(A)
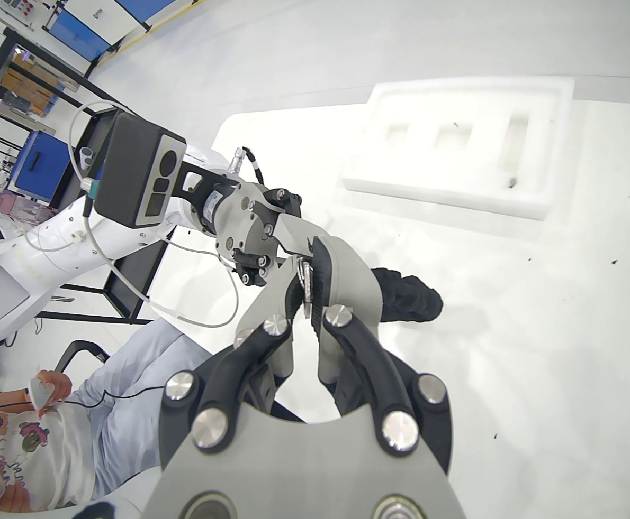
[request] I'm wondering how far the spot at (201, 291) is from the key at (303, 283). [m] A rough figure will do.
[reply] 0.56
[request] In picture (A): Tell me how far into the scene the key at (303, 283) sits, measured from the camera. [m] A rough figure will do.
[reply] 0.11
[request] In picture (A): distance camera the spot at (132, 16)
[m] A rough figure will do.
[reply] 3.15
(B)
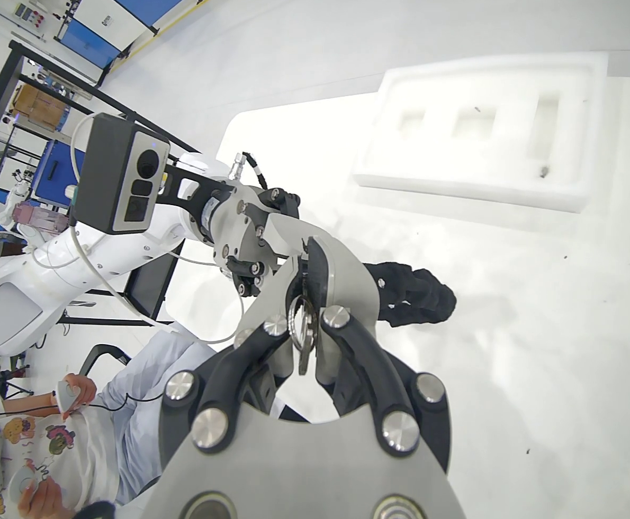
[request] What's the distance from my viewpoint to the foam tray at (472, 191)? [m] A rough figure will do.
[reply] 0.33
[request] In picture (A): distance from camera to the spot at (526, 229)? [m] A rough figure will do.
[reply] 0.33
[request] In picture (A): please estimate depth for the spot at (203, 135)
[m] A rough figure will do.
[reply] 1.84
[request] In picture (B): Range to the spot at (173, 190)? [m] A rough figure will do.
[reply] 0.22
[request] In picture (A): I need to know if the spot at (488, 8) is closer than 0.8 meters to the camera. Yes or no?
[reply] no
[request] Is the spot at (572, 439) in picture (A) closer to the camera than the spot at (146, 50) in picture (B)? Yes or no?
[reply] yes
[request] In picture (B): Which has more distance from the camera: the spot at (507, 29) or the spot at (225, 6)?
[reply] spot at (225, 6)
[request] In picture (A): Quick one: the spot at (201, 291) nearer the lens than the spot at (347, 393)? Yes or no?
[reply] no
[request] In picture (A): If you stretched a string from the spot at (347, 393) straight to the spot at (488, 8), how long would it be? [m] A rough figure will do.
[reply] 1.77
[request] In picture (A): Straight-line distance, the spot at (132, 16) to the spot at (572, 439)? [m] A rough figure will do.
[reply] 5.49
